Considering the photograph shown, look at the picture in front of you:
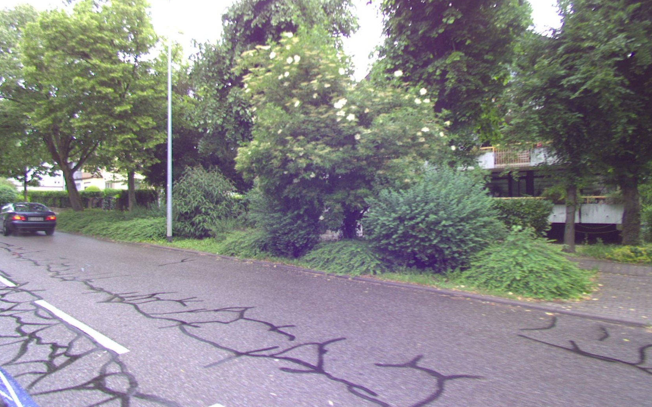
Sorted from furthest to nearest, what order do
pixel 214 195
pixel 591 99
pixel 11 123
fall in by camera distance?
pixel 11 123 → pixel 214 195 → pixel 591 99

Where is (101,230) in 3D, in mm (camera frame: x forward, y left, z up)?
(16507, 9567, -1119)

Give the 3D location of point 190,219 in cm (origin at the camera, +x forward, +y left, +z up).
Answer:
(1459, 508, -58)

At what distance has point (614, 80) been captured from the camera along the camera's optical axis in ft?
28.1

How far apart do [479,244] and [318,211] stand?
155 inches

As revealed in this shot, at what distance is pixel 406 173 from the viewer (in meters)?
8.22

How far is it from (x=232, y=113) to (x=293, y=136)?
7.29 metres

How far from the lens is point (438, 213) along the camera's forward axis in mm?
7745

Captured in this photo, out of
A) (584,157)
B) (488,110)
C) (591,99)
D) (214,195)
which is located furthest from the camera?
(214,195)

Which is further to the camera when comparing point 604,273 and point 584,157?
point 584,157

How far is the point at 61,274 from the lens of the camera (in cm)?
779

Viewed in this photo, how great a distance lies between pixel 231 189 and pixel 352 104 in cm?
866

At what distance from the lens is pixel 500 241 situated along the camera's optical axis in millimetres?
7848

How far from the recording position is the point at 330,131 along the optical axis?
8.74 meters

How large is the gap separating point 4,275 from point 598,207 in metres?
21.4

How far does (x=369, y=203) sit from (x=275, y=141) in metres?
2.53

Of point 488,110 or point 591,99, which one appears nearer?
point 591,99

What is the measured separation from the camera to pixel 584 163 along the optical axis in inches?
401

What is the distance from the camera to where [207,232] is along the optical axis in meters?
14.4

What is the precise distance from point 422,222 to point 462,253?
964mm

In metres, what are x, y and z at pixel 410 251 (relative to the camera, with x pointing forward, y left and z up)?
(7.88, -1.68, -0.92)

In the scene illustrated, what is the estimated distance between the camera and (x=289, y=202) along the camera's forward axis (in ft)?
33.1

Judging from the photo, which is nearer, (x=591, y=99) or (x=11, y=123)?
(x=591, y=99)
